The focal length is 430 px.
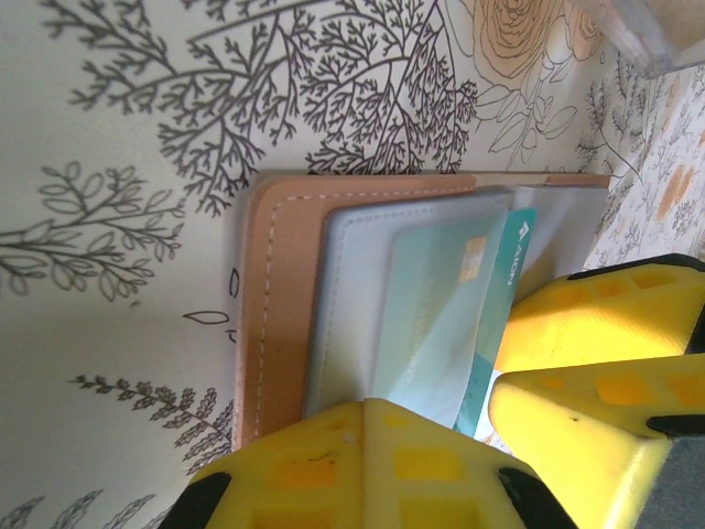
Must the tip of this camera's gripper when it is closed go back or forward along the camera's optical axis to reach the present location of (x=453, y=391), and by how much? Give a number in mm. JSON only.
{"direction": "forward", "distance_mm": 31}

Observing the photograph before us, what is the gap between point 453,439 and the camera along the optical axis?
0.239ft

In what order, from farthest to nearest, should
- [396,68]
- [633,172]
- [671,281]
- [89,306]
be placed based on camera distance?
[633,172] > [671,281] > [396,68] > [89,306]

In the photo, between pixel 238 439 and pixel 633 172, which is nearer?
pixel 238 439

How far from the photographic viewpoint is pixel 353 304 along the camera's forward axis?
3.24 inches

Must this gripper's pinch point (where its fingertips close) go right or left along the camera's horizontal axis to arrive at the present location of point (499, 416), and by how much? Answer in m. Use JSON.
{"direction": "right", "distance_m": 0.035}

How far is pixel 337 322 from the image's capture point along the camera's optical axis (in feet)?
0.267

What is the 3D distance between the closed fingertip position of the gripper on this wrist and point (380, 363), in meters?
0.013

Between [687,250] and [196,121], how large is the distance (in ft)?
1.821

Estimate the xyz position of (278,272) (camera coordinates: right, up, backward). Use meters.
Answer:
(-0.013, -0.001, -0.071)

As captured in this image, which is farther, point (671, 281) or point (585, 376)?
point (671, 281)

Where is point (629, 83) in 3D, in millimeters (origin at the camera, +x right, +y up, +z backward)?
(104, 69, -161)

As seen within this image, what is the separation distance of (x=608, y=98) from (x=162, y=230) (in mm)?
159

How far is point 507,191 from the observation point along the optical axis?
111mm

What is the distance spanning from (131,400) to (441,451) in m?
0.049

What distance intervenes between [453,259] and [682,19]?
114 millimetres

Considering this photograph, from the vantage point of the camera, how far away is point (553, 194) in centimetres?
13.1

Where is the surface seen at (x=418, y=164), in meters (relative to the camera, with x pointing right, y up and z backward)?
(0.013, 0.021, -0.091)

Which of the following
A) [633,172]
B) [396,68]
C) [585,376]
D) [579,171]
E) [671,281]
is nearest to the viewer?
[396,68]

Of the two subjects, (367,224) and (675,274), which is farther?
(675,274)

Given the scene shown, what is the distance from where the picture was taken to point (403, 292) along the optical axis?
0.091 m

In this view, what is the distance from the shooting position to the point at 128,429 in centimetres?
6.6

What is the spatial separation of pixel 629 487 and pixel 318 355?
0.066 m

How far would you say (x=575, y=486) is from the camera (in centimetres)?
9.3

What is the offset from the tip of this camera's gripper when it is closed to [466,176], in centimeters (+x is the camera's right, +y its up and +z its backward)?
(2.4, 5.5, -0.6)

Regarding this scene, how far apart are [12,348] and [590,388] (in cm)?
10.5

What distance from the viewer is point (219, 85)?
0.186 feet
